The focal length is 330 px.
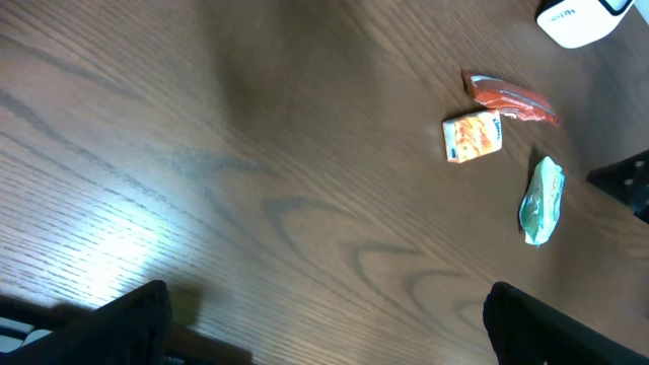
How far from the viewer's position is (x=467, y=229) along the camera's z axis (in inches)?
18.05

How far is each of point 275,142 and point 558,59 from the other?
0.45 meters

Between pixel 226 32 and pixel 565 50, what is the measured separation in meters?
0.49

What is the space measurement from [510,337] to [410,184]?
1.111 ft

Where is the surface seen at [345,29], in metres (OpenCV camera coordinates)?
(0.021, -0.168, 0.360)

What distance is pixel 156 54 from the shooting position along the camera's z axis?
0.30 m

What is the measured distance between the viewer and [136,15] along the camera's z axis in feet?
0.94

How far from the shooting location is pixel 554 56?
483mm

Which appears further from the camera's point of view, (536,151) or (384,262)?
(536,151)

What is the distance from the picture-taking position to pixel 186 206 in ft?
1.05

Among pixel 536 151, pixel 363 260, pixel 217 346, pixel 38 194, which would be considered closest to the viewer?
pixel 38 194

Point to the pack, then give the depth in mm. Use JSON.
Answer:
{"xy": [541, 201], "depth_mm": 481}

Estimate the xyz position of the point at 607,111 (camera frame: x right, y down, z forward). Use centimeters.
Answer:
(47.0, -12.1, 54.4)

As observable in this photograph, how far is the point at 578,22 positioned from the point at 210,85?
47.7cm

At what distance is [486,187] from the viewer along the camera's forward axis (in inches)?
18.20

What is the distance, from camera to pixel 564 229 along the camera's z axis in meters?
0.54

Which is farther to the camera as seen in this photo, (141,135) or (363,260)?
(363,260)

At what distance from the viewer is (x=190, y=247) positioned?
0.33 m
